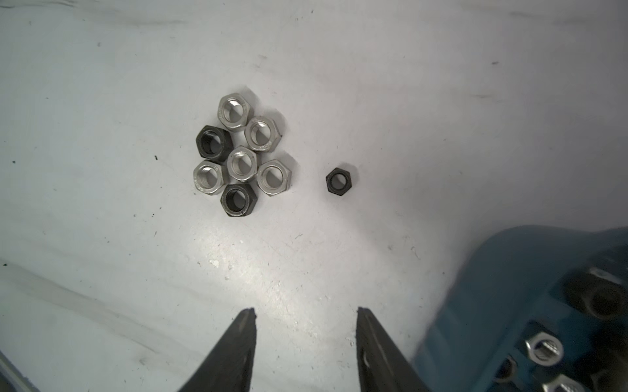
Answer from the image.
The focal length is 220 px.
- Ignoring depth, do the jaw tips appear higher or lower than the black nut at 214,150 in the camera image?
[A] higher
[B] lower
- [B]
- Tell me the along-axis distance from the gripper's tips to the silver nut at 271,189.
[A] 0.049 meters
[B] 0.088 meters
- [B]
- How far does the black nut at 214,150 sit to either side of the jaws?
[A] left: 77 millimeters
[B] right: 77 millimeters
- [A]
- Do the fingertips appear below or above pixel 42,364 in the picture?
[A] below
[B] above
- [B]
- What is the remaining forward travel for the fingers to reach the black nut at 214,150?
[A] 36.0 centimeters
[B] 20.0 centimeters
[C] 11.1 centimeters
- [C]
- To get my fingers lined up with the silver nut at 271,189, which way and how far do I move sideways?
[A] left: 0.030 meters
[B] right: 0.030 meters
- [A]
